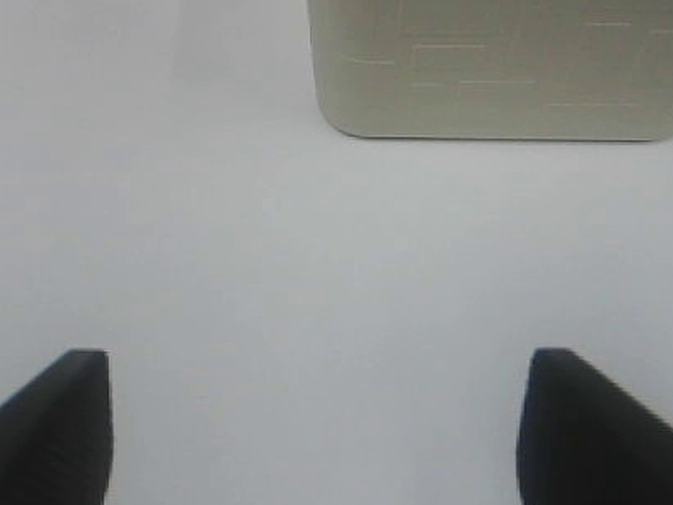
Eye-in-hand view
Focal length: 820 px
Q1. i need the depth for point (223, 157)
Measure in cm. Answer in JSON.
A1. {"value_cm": 46.4}

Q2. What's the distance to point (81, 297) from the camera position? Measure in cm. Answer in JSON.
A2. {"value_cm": 40.7}

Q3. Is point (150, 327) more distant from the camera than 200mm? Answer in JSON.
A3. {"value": true}

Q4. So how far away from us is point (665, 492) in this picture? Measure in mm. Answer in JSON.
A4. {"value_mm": 83}

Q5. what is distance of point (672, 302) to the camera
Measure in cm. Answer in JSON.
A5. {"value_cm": 41.6}

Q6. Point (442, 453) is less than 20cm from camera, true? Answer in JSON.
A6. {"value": false}

